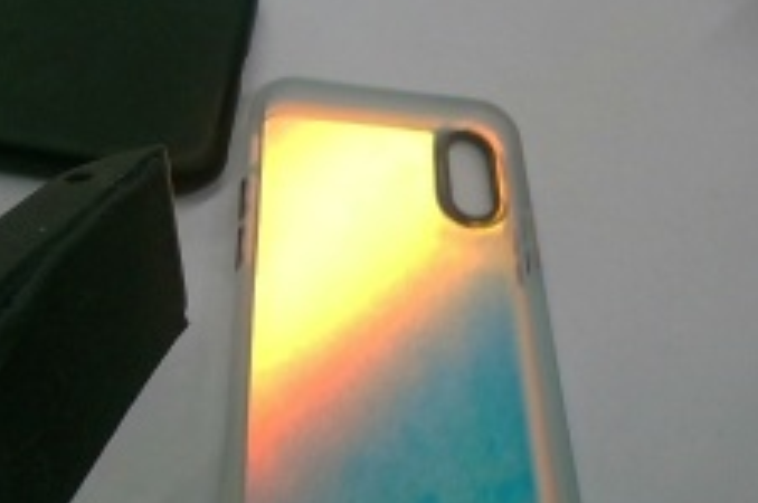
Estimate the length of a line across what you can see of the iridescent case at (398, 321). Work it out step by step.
Actual size ≈ 7.8 cm
Endpoints: (236, 321), (548, 321)
Size in pixels = 548 − 236 = 312 px
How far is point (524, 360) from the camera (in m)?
0.18
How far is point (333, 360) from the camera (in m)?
0.17
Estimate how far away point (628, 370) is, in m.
0.19
